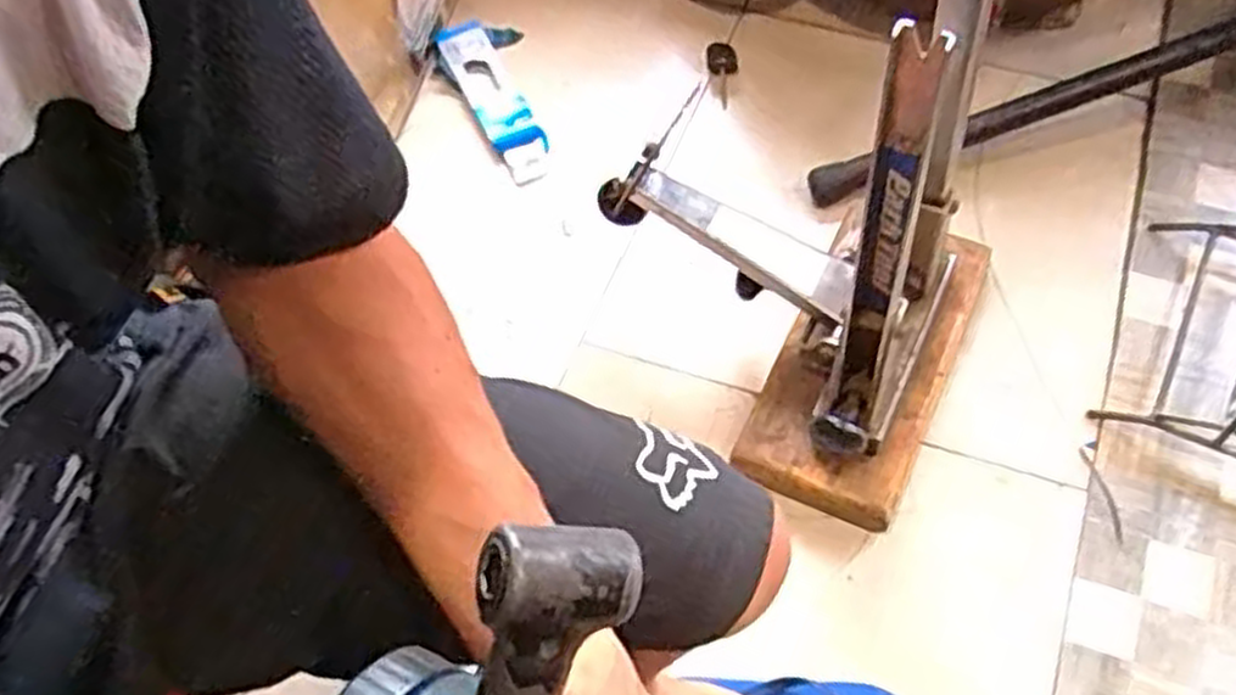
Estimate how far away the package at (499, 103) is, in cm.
131.1
